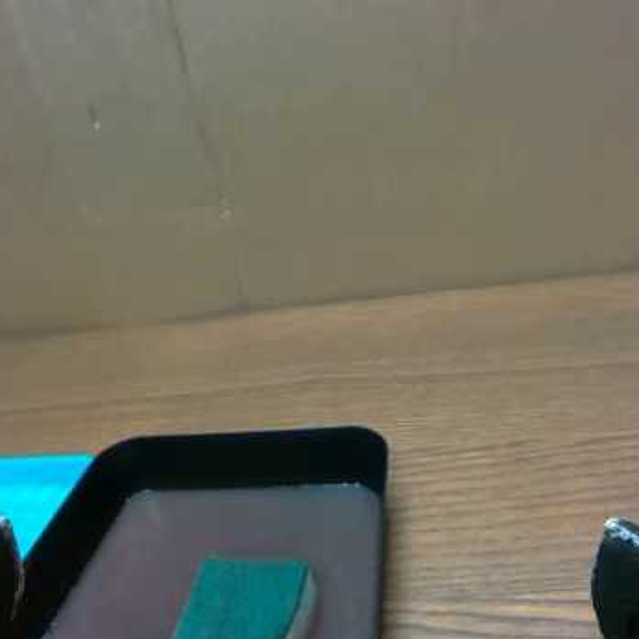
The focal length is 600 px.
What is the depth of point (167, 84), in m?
0.55
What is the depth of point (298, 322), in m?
0.61
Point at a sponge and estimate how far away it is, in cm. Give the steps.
Location: (239, 606)
Opposite edges: (183, 610), (311, 610)
Apparent span = 311 − 183 = 128 px
True span ≈ 5.8 cm
Depth = focal length × true span / apparent span = 600 × 5.8 / 128 = 27.2 cm
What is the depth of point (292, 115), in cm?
55.1
